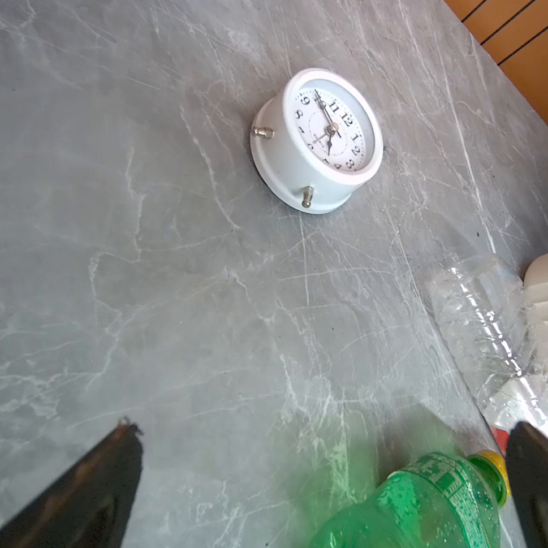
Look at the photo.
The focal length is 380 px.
Which way the label moves to reach the white alarm clock, left or right in the image: left.
To be in the horizontal centre of the wrist-camera image, the green bottle would need to be nudged to the left.
The green bottle is the target; the vertical direction the white alarm clock needs to travel in the image is down.
Vertical direction in the photo, the label to the white alarm clock: up.
